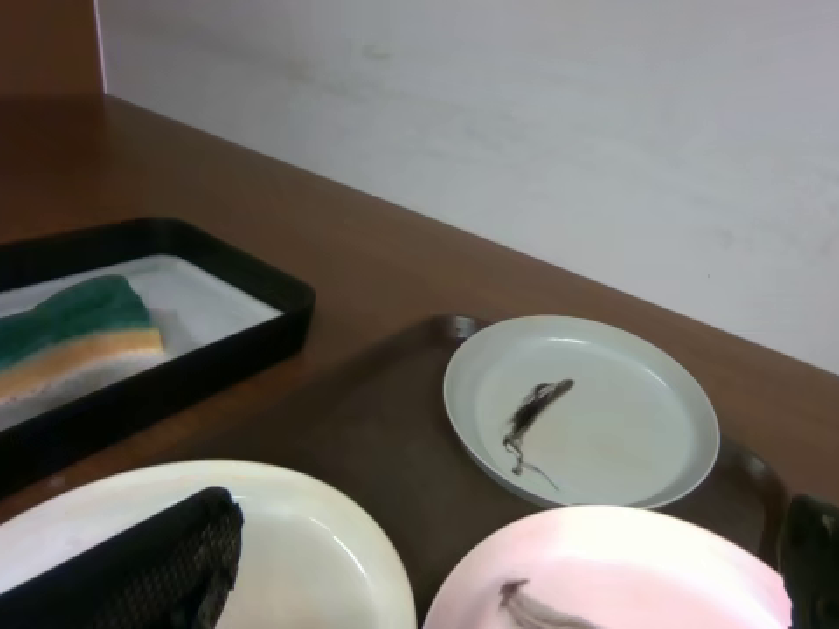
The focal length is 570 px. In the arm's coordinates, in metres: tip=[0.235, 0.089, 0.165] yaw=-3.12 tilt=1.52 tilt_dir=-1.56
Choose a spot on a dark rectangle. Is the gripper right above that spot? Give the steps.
Dark rectangle: pixel (28, 451)
Spot straight below the gripper: below the picture
Gap right in the picture ≈ -0.203 m
Gap up in the picture ≈ 0.138 m
Picture right, in the arm's axes = (cos(yaw), sin(yaw)) = (cos(-3.12), sin(-3.12)) = (-1.000, -0.022)
Picture up, in the arm's axes = (-sin(yaw), cos(yaw)) = (0.022, -1.000)
Move = gap right × picture right + gap up × picture up = -0.203 × (-1.000, -0.022) + 0.138 × (0.022, -1.000) = (0.206, -0.134) m
Target = tip + move = (0.235, 0.089) + (0.206, -0.134) = (0.441, -0.045) m
Distance to move = √(0.206² + (-0.134)²) = 0.246 m
Lined up (within 0.02 m)? 0.246 ≥ 0.02, so no
